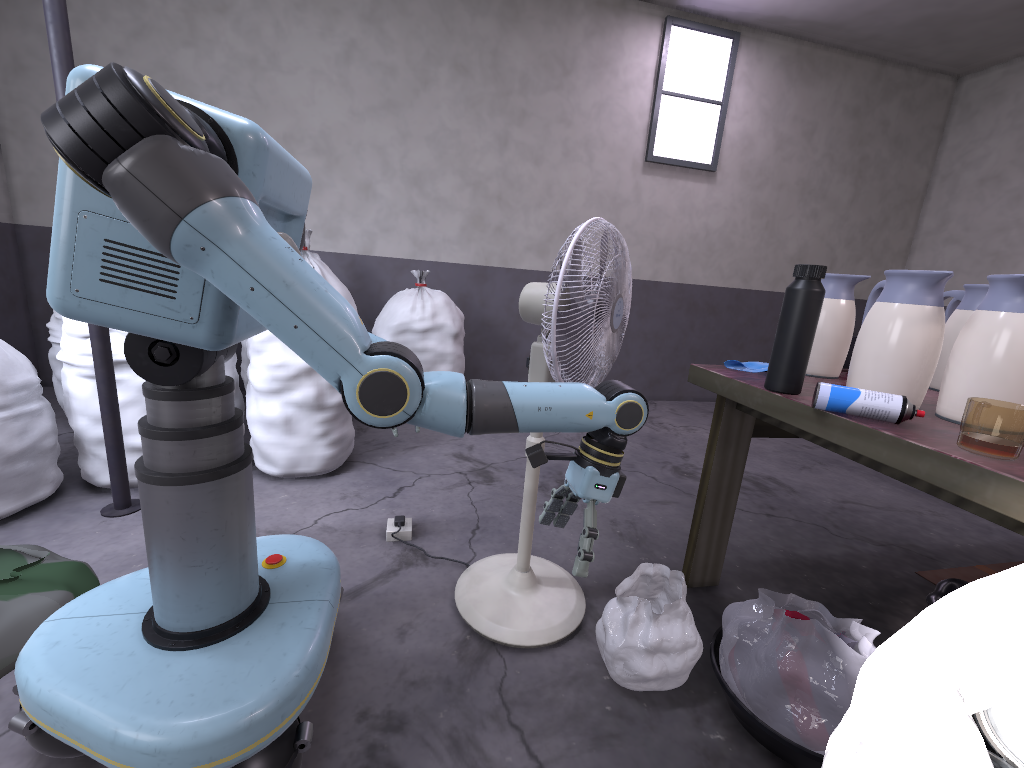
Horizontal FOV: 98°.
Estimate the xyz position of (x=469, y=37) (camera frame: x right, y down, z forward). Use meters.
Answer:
(-0.262, -2.139, 2.763)

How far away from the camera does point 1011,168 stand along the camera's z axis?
3200 mm

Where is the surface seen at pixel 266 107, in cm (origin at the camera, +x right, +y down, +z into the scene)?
(-144.6, -162.8, 263.5)

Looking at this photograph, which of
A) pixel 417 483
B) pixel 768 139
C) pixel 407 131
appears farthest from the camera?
pixel 768 139

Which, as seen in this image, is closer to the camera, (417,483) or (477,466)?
(417,483)

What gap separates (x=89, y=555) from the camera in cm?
132.1

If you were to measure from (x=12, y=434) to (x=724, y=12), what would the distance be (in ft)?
13.96

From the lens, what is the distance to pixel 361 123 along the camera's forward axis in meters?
2.76

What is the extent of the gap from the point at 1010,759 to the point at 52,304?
1228mm

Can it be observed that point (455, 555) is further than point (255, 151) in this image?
Yes

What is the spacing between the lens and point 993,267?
10.772ft

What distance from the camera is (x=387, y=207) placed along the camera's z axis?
2.90m

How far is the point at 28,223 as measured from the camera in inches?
99.90

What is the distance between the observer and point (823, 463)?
8.472 feet

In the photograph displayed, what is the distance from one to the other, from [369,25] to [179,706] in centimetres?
328.2

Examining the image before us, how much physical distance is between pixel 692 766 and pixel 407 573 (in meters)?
0.84

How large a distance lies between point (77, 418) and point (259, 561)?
117.1 centimetres

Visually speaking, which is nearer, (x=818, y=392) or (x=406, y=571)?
(x=818, y=392)

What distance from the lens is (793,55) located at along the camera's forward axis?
3.21 metres

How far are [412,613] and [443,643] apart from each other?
0.13 meters

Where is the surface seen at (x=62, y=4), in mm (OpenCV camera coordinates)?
(-1211, -1023, 1206)

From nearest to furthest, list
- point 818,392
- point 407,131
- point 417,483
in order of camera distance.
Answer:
1. point 818,392
2. point 417,483
3. point 407,131

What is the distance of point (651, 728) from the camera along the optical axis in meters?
0.95
